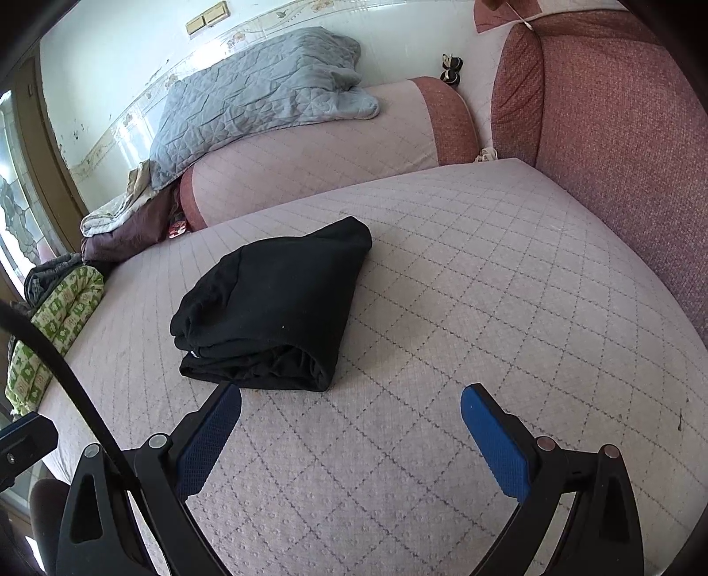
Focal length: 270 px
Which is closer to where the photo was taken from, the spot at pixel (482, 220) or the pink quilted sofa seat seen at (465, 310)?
the pink quilted sofa seat seen at (465, 310)
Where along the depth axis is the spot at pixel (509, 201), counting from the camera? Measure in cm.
roughly 32.7 cm
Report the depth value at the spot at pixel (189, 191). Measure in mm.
roughly 613 mm
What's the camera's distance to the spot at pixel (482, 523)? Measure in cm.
roughly 9.8 cm
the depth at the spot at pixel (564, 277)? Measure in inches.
roughly 8.1 in
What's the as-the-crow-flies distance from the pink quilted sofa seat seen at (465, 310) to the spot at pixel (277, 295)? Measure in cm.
roughly 15.4 cm
